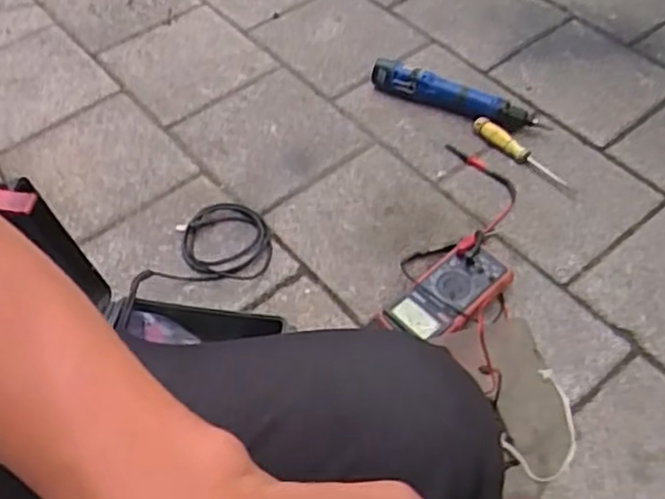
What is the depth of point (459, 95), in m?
1.10
